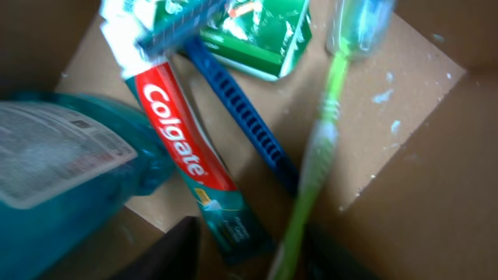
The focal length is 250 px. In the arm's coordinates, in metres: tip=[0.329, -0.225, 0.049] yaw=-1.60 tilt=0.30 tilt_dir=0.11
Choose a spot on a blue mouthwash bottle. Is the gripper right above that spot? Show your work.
Blue mouthwash bottle: at (85, 159)
Where the gripper would land: (252, 183)
Offset right in the picture ≈ -0.053 m
Offset up in the picture ≈ 0.029 m
Picture right, in the arm's axes = (cos(yaw), sin(yaw)) = (cos(-1.60), sin(-1.60)) = (-0.029, -1.000)
Picture up, in the arm's axes = (-sin(yaw), cos(yaw)) = (1.000, -0.029)
Move = offset right · picture right + offset up · picture up = -0.053 · (-0.029, -1.000) + 0.029 · (1.000, -0.029) = (0.031, 0.052) m
New position = tip + move = (0.329, -0.225) + (0.031, 0.052) = (0.360, -0.173) m
Length of the move = √(0.031² + 0.052²) = 0.061 m
Lined up (within 0.02 m)? 0.061 ≥ 0.02, so no
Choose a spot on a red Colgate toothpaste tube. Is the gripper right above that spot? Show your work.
Red Colgate toothpaste tube: at (243, 238)
Where the gripper would land: (252, 183)
Offset right in the picture ≈ -0.004 m
Offset up in the picture ≈ -0.023 m
Picture right, in the arm's axes = (cos(yaw), sin(yaw)) = (cos(-1.60), sin(-1.60)) = (-0.029, -1.000)
Picture up, in the arm's axes = (-sin(yaw), cos(yaw)) = (1.000, -0.029)
Move = offset right · picture right + offset up · picture up = -0.004 · (-0.029, -1.000) + (-0.023) · (1.000, -0.029) = (-0.023, 0.005) m
New position = tip + move = (0.329, -0.225) + (-0.023, 0.005) = (0.306, -0.220) m
Length of the move = √((-0.023)² + 0.005²) = 0.024 m
Lined up (within 0.02 m)? 0.024 ≥ 0.02, so no
